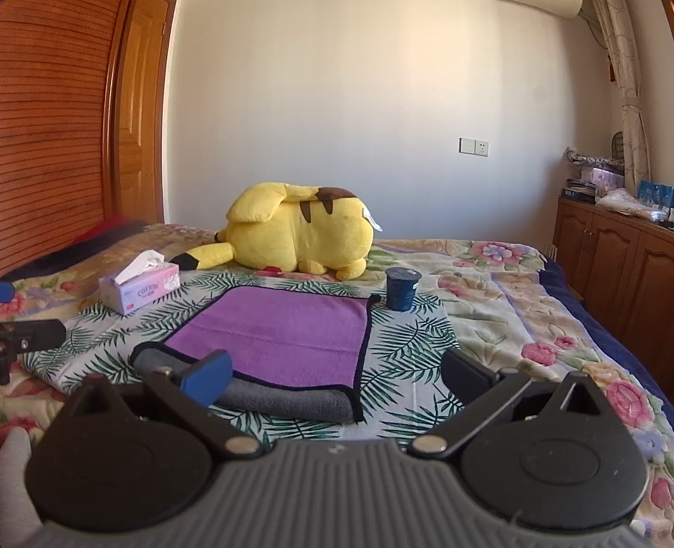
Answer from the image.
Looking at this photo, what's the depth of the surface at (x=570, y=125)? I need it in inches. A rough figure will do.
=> 54
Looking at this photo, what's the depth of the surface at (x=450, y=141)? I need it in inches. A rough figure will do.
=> 62
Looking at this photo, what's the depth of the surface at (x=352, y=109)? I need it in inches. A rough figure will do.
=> 63
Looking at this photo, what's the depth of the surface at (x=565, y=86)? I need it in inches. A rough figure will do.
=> 51
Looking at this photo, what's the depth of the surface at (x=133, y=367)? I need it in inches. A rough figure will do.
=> 13
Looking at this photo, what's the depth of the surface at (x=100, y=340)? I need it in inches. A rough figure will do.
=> 16
